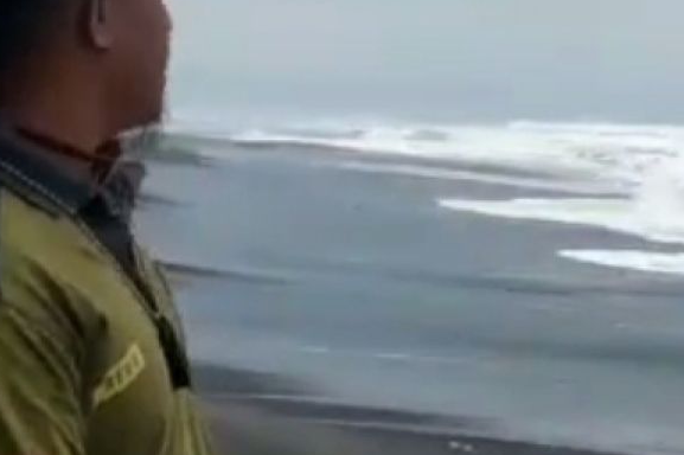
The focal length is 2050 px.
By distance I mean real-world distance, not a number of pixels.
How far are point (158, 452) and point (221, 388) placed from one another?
1231cm

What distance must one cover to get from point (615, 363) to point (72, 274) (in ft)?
47.9

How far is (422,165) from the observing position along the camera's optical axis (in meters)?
48.7

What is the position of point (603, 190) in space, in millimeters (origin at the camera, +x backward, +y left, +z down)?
(-40410, -5186, -743)

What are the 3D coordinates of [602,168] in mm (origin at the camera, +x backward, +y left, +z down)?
(-48217, -6158, -1391)

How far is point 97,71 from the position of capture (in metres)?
1.98

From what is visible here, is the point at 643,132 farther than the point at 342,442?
Yes

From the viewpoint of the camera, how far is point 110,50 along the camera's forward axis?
1982mm

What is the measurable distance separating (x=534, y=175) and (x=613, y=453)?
33.1 metres

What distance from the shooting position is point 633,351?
16.8m

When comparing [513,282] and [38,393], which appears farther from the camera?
[513,282]

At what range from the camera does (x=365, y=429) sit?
12.7 m

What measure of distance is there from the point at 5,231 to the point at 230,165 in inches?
1763

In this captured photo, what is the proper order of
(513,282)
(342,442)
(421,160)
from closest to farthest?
1. (342,442)
2. (513,282)
3. (421,160)

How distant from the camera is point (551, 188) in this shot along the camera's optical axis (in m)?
40.6

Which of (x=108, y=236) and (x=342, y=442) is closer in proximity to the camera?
(x=108, y=236)

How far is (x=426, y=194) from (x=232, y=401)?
2437cm

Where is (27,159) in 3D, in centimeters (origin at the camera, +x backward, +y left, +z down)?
(-191, 29, -6)

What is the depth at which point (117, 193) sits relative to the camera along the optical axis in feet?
6.97

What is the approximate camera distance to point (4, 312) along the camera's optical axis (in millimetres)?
1742

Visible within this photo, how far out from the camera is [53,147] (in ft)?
6.42

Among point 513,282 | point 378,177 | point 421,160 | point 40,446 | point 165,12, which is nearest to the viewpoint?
point 40,446

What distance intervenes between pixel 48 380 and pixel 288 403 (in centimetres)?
1185
